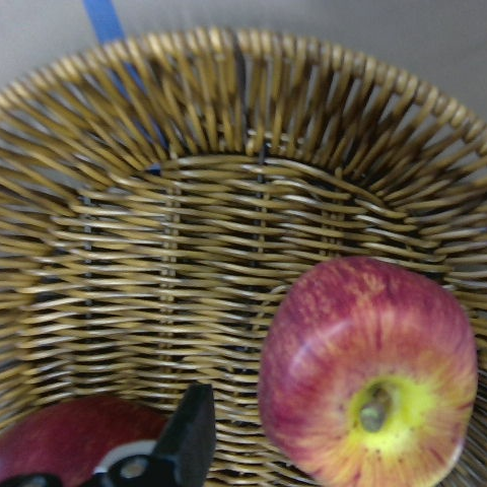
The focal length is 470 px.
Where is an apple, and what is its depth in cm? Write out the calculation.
Location: (368, 386)
Edge pixels: (260, 371), (477, 371)
Apparent span = 477 - 260 = 217 px
Physical span ≈ 6.0 cm
Depth = focal length * physical span / apparent span = 470 * 6.0 / 217 = 13.0 cm
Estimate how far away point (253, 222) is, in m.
0.174
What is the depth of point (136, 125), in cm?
15.3
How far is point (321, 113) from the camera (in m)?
0.152
